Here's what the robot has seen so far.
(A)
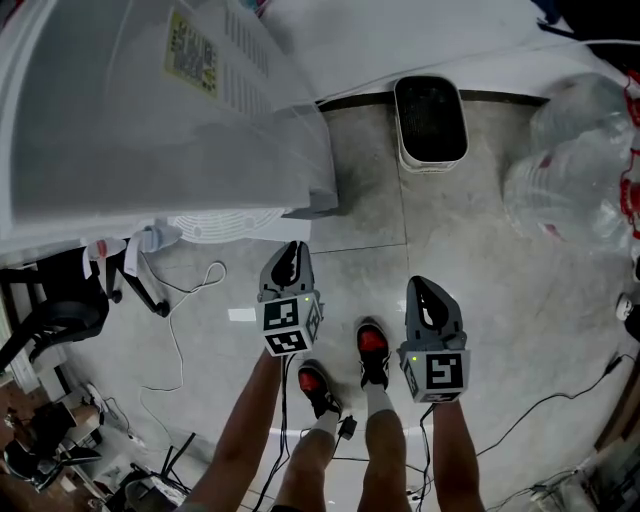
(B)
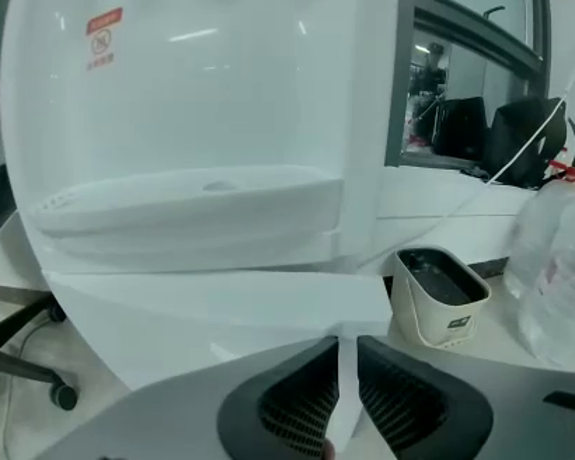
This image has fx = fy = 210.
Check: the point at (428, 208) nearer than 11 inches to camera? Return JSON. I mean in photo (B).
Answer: {"result": false}
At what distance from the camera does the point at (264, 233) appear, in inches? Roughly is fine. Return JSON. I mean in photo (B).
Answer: {"result_in": 5}
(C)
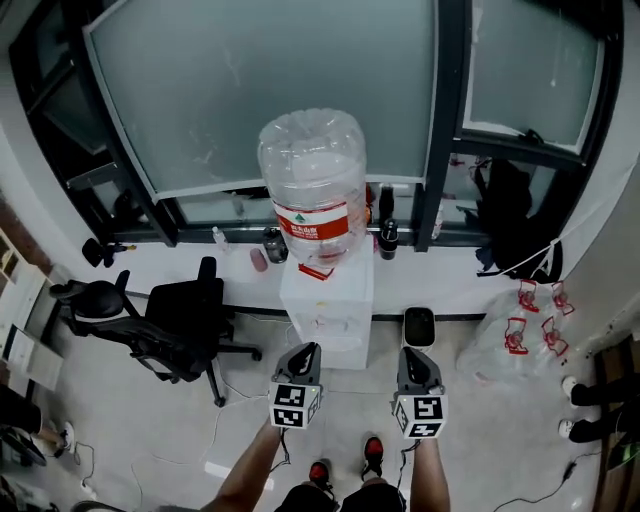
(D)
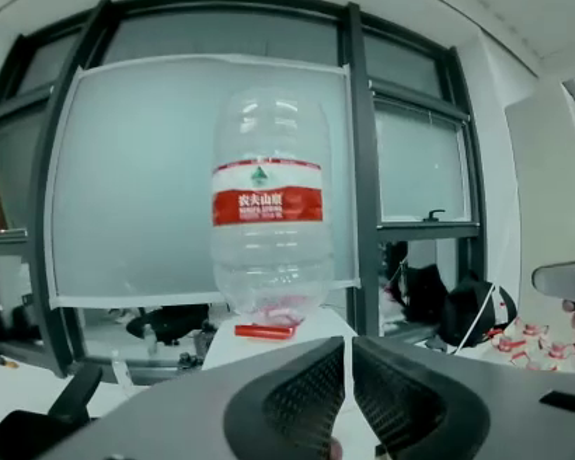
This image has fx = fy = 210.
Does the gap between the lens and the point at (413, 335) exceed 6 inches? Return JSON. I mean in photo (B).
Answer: {"result": true}
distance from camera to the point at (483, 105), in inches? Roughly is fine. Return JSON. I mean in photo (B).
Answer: {"result_in": 28}
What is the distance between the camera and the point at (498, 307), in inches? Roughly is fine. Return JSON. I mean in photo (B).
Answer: {"result_in": 17}
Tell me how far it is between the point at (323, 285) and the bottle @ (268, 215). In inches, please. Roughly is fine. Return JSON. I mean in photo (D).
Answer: {"result_in": 7}
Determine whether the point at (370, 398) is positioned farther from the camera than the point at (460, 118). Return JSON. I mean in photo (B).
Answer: {"result": false}
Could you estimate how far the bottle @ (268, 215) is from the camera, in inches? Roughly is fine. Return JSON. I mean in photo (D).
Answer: {"result_in": 13}
